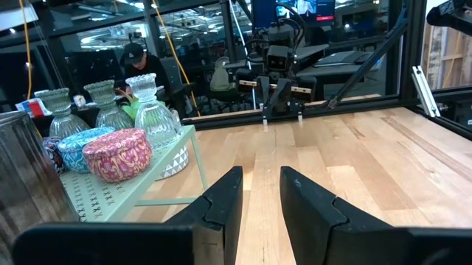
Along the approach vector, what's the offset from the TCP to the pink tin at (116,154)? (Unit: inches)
Approx. 4.3 in
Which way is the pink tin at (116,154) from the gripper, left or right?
Left
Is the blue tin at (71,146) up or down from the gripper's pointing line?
Down
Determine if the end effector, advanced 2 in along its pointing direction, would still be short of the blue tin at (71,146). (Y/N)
Y
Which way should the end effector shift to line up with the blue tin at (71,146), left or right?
Left
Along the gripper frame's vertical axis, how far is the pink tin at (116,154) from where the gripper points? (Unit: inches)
1.5 in down
